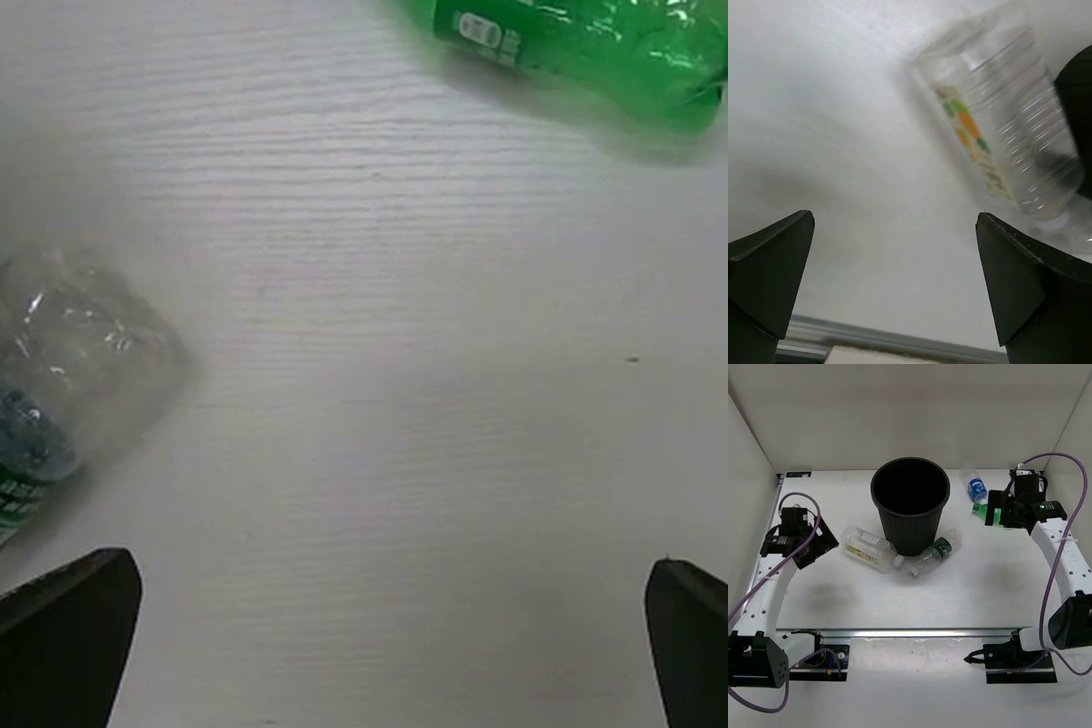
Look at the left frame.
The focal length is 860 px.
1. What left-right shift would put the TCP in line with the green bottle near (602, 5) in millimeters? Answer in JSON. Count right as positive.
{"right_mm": 61}
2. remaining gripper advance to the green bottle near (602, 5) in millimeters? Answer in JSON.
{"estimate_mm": 204}
